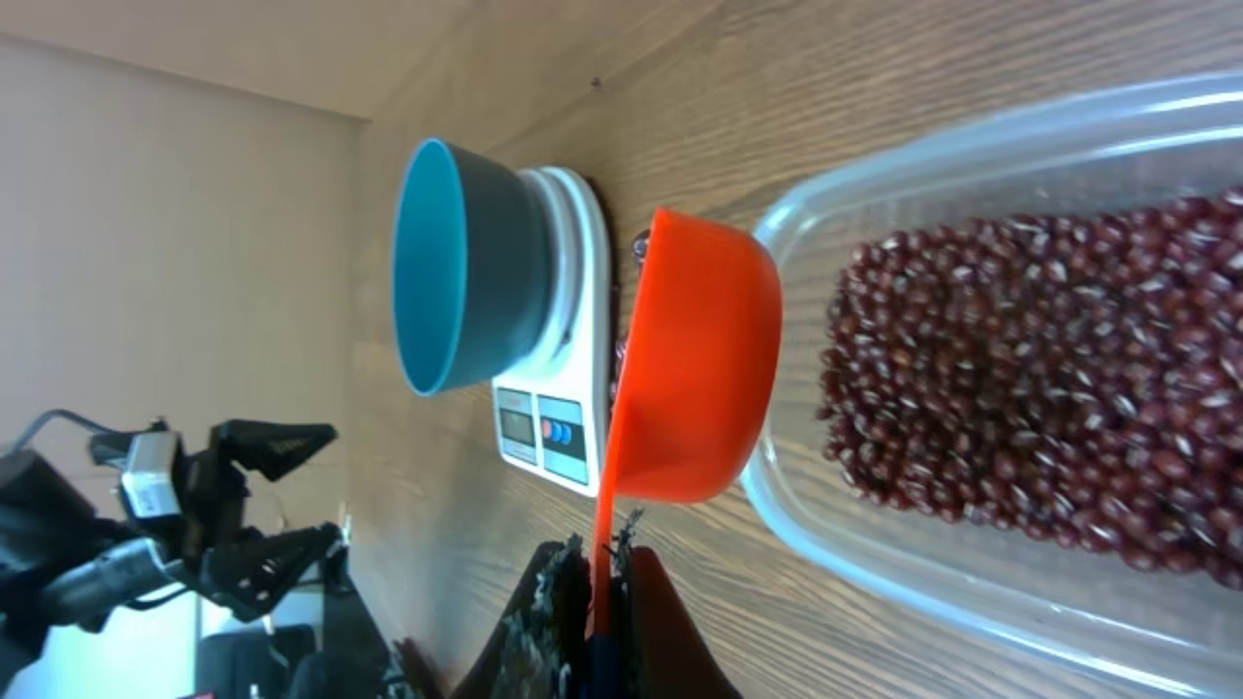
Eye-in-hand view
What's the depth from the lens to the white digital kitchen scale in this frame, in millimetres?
Estimated at 433mm.

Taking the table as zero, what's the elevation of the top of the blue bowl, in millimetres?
It reaches 105mm.

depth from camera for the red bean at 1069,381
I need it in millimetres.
Around 168mm.

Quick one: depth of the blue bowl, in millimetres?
It's 341mm away.

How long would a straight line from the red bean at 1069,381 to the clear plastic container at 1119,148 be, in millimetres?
My estimate is 64mm.

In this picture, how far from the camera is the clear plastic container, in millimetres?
134mm or so.

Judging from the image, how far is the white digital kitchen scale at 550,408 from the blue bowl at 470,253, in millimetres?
The distance is about 135mm.

